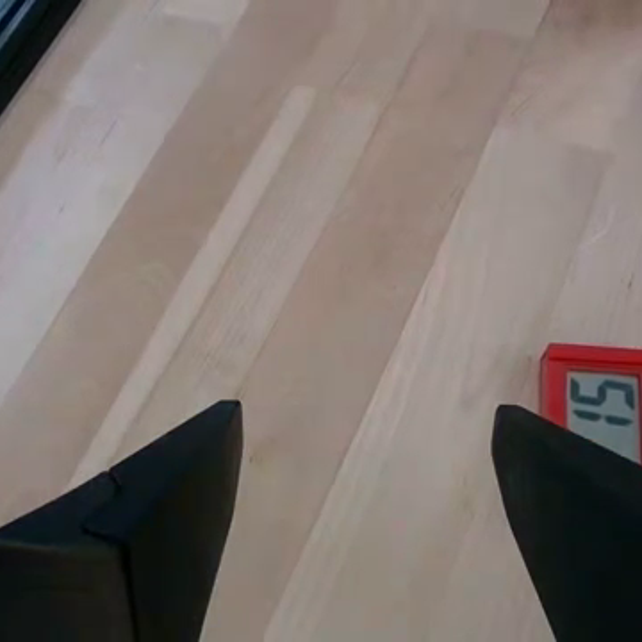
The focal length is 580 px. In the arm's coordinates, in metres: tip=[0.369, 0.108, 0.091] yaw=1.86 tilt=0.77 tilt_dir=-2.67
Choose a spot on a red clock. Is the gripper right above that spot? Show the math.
Red clock: pixel (598, 380)
Where the gripper would land: (394, 495)
Error right in the image ≈ 0.069 m
Error up in the image ≈ 0.033 m
Image right, in the arm's axes = (cos(yaw), sin(yaw)) = (cos(1.86), sin(1.86)) = (-0.285, 0.958)
Image up, in the arm's axes = (-sin(yaw), cos(yaw)) = (-0.958, -0.285)
Move = error right × image right + error up × image up = 0.069 × (-0.285, 0.958) + 0.033 × (-0.958, -0.285) = (-0.051, 0.057) m
Target = tip + move = (0.369, 0.108) + (-0.051, 0.057) = (0.318, 0.165) m
Distance to move = √((-0.051)² + 0.057²) = 0.076 m
Lined up (within 0.02 m)? 0.076 ≥ 0.02, so no
